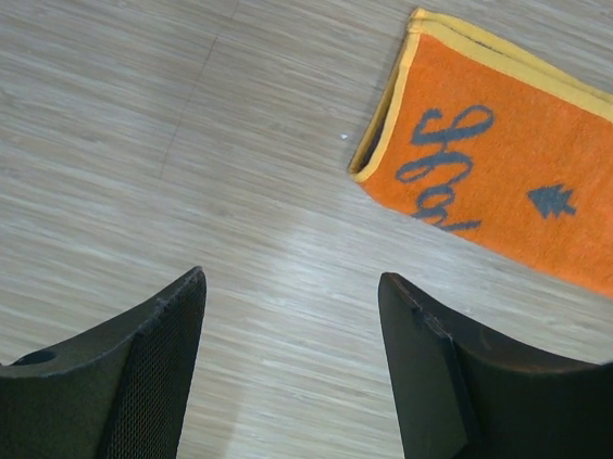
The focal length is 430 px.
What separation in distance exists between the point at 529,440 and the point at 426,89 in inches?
10.26

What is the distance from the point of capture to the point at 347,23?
27.6 centimetres

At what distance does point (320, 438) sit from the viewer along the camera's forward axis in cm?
34.6

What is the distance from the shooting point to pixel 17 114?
0.28 m

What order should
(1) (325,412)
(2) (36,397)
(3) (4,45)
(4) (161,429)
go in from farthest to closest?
(1) (325,412) → (3) (4,45) → (4) (161,429) → (2) (36,397)

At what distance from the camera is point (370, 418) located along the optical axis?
0.34 m

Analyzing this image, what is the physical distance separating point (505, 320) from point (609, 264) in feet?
0.28

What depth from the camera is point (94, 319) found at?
318 millimetres

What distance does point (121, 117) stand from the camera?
285 mm

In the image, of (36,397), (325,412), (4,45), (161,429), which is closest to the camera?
(36,397)

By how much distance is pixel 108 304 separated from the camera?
31.5 cm

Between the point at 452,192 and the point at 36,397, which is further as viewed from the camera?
the point at 452,192

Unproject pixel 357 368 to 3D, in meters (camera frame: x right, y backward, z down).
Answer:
(0.039, -0.333, 0.108)

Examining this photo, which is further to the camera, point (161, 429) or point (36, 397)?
point (161, 429)

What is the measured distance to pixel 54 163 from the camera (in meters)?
0.29

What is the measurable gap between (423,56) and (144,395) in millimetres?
264

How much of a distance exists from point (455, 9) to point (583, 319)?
25.0 cm

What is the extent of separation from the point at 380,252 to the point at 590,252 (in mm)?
155

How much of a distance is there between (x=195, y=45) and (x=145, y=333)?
239 millimetres

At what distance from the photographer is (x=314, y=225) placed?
30.6cm

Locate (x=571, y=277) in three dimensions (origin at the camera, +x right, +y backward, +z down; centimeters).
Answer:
(19.8, -31.7, 3.6)

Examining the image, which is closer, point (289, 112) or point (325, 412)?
point (289, 112)

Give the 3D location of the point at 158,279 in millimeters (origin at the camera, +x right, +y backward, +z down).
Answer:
(-109, -312, 37)
